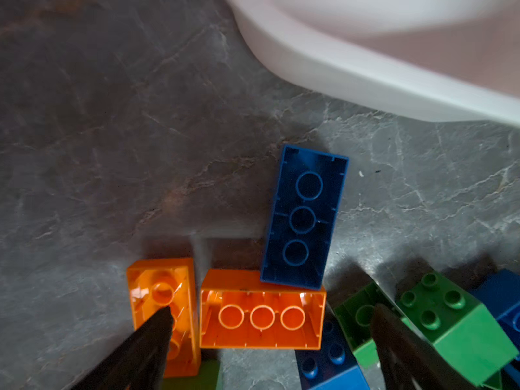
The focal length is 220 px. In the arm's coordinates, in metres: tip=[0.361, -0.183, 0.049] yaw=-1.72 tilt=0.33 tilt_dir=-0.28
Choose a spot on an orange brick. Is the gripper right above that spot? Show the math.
Orange brick: at (253, 314)
Going straight down, the gripper lands at: (268, 294)
Gap right in the image ~ -0.007 m
Gap up in the image ~ -0.012 m
Image right, in the arm's axes = (cos(yaw), sin(yaw)) = (cos(-1.72), sin(-1.72)) = (-0.149, -0.989)
Image up, in the arm's axes = (-sin(yaw), cos(yaw)) = (0.989, -0.149)
Move = gap right * image right + gap up * image up = -0.007 * (-0.149, -0.989) + (-0.012) * (0.989, -0.149) = (-0.011, 0.009) m
Goal = tip + move = (0.361, -0.183) + (-0.011, 0.009) = (0.350, -0.174) m
Length of the move = sqrt((-0.011)**2 + 0.009**2) = 0.014 m
Lined up (within 0.02 m)? 0.014 < 0.02, so yes
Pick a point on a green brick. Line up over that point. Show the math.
Green brick: at (452, 318)
Going straight down, the gripper lands at: (268, 294)
Gap right in the image ~ 0.095 m
Gap up in the image ~ -0.011 m
Image right, in the arm's axes = (cos(yaw), sin(yaw)) = (cos(-1.72), sin(-1.72)) = (-0.149, -0.989)
Image up, in the arm's axes = (-sin(yaw), cos(yaw)) = (0.989, -0.149)
Move = gap right * image right + gap up * image up = 0.095 * (-0.149, -0.989) + (-0.011) * (0.989, -0.149) = (-0.025, -0.092) m
Goal = tip + move = (0.361, -0.183) + (-0.025, -0.092) = (0.336, -0.275) m
Length of the move = sqrt((-0.025)**2 + (-0.092)**2) = 0.095 m
Already lined up (within 0.02 m)? 0.095 >= 0.02, so no
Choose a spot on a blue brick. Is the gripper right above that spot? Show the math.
Blue brick: at (311, 176)
Going straight down, the gripper lands at: (268, 294)
Gap right in the image ~ 0.023 m
Gap up in the image ~ 0.056 m
Image right, in the arm's axes = (cos(yaw), sin(yaw)) = (cos(-1.72), sin(-1.72)) = (-0.149, -0.989)
Image up, in the arm's axes = (-sin(yaw), cos(yaw)) = (0.989, -0.149)
Move = gap right * image right + gap up * image up = 0.023 * (-0.149, -0.989) + 0.056 * (0.989, -0.149) = (0.052, -0.031) m
Goal = tip + move = (0.361, -0.183) + (0.052, -0.031) = (0.413, -0.214) m
Length of the move = sqrt(0.052**2 + (-0.031)**2) = 0.061 m
Lined up (within 0.02 m)? 0.061 >= 0.02, so no
